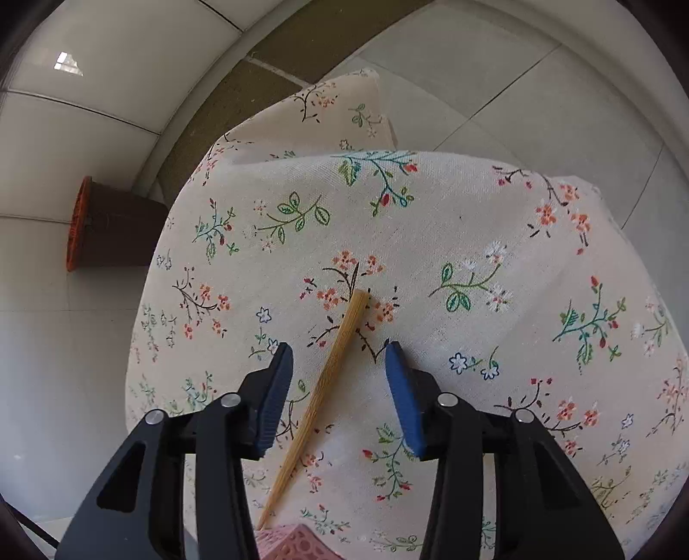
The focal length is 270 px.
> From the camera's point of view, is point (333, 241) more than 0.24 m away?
no
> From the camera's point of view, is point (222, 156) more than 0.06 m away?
yes
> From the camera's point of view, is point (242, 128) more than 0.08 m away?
yes
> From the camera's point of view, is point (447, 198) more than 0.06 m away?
yes
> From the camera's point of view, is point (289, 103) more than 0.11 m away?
yes
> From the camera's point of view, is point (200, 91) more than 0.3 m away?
yes
